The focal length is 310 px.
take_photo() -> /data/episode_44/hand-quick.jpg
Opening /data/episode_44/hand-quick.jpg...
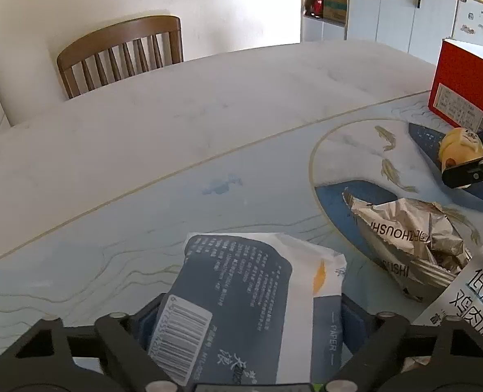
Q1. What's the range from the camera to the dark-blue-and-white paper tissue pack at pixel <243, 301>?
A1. about 12.3 cm

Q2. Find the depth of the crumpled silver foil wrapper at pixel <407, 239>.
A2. about 15.3 cm

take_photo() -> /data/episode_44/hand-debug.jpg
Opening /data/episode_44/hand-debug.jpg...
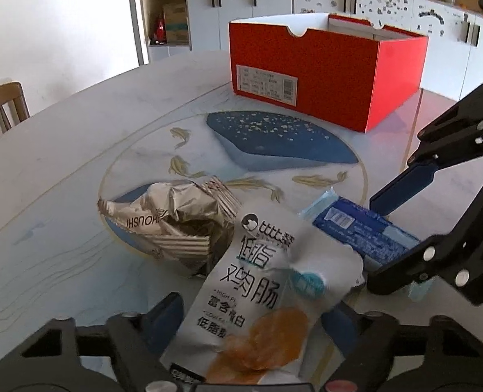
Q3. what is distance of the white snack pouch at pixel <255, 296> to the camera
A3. about 13.7 cm

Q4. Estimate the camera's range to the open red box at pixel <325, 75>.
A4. about 32.3 cm

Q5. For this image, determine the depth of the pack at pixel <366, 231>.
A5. about 18.3 cm

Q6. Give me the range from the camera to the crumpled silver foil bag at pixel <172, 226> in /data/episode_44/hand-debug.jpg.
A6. about 16.1 cm

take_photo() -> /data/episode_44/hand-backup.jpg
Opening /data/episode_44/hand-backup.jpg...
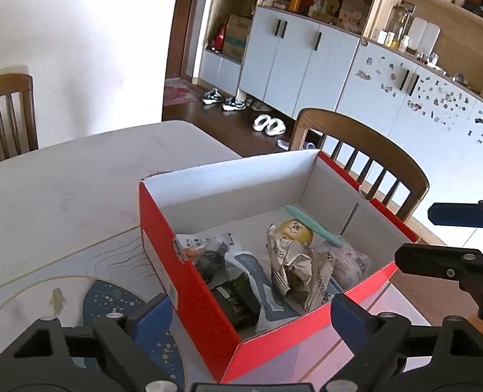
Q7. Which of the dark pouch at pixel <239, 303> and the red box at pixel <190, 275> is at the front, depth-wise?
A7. the red box

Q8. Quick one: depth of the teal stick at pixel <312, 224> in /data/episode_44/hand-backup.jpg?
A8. about 40.7 cm

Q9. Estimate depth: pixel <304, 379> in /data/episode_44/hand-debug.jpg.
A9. about 12.7 cm

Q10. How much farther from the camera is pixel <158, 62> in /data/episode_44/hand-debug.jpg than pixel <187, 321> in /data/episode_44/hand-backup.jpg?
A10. 35.3 cm

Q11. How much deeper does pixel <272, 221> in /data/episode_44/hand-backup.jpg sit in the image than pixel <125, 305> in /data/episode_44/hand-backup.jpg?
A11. about 15.9 cm

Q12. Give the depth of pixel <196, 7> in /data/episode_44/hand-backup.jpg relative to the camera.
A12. about 266.1 cm

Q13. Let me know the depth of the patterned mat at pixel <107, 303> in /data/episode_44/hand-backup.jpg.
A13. about 31.4 cm

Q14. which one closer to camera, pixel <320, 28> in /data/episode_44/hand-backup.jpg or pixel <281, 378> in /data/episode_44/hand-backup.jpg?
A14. pixel <281, 378> in /data/episode_44/hand-backup.jpg

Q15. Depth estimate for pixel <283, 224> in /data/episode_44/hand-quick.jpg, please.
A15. about 22.3 cm

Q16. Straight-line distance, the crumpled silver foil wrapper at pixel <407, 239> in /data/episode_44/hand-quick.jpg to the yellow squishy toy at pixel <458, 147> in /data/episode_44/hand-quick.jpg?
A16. about 14.5 cm

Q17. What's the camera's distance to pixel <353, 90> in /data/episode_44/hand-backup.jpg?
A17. about 188.1 cm

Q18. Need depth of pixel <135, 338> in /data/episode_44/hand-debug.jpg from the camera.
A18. about 8.0 cm

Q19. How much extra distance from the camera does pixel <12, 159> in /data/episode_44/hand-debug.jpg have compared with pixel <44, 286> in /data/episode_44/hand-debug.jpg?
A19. about 16.3 cm

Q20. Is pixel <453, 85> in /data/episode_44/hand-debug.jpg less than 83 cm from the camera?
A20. no

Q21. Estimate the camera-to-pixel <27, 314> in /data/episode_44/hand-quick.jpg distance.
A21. about 16.9 cm

